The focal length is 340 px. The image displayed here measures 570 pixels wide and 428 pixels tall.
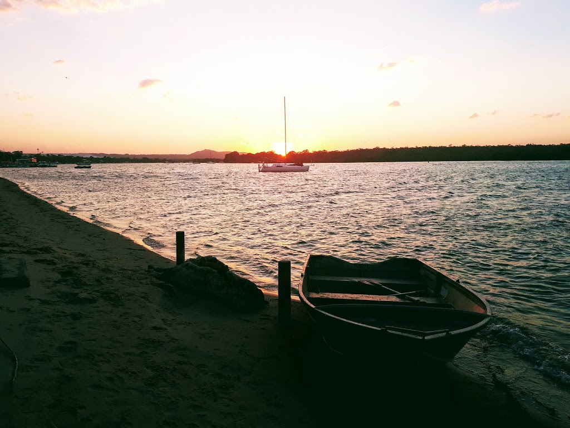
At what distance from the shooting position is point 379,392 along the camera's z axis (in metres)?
5.43

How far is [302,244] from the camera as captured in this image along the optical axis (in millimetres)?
16703

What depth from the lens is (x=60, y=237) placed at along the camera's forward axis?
13.0 meters

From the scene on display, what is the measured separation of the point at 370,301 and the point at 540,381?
3.17 m

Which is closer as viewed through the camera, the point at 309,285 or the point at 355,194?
the point at 309,285

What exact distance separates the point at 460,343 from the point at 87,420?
485cm

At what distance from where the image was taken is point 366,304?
609 centimetres

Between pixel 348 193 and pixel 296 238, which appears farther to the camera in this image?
pixel 348 193

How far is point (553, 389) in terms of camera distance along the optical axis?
5.84 meters

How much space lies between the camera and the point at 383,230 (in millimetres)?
20719

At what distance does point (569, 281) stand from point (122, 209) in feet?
90.5

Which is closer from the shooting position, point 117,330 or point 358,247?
point 117,330

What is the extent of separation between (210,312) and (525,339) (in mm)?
6824

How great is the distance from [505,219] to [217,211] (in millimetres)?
21902

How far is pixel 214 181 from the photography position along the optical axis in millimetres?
77688

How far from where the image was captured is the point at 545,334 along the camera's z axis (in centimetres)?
781

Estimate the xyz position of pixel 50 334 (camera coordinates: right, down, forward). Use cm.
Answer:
(-345, 177, 504)

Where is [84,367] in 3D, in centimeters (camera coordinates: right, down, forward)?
(-262, 201, 449)

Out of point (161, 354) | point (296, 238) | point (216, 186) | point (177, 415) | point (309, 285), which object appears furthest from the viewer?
point (216, 186)

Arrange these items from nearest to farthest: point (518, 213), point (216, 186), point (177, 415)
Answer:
point (177, 415)
point (518, 213)
point (216, 186)

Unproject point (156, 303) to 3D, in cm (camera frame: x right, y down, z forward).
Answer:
(-273, 190, 728)

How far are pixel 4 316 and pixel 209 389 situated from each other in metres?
3.29

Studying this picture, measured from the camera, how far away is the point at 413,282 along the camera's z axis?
324 inches
